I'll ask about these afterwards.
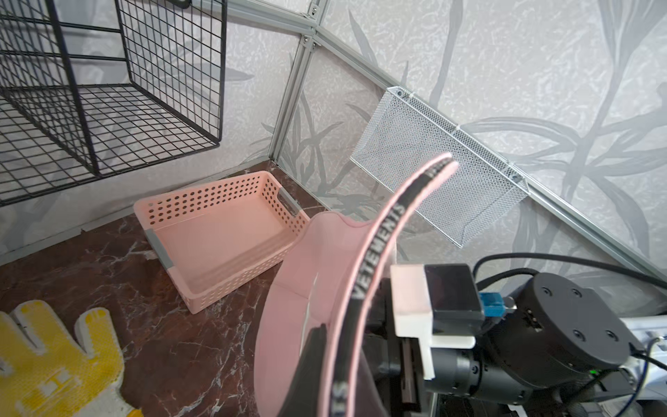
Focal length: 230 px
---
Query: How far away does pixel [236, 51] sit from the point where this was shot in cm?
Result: Approx. 51.1 cm
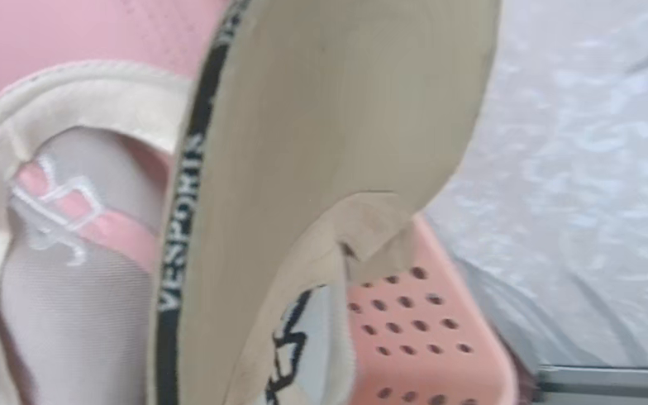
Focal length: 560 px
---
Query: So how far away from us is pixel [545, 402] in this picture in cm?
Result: Approx. 51.2 cm
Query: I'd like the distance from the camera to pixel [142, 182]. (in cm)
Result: Approx. 20.9 cm
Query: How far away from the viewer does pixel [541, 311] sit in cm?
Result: Approx. 48.0 cm
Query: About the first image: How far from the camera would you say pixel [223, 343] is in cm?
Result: Approx. 40.4 cm
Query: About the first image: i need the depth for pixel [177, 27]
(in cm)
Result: Approx. 39.2 cm
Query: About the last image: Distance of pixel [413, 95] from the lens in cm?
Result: Approx. 15.4 cm
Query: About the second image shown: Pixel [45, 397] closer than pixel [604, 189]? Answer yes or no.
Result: Yes
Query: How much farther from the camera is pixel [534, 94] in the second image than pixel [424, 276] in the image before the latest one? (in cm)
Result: 22.1 cm
